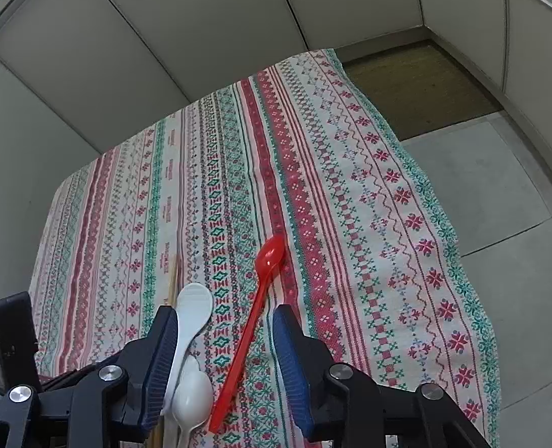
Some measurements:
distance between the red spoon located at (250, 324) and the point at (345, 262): 10 cm
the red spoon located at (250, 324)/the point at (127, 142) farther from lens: the point at (127, 142)
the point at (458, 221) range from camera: 57 cm
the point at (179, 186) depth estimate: 40 cm
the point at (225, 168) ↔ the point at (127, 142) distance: 26 cm
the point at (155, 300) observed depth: 32 cm
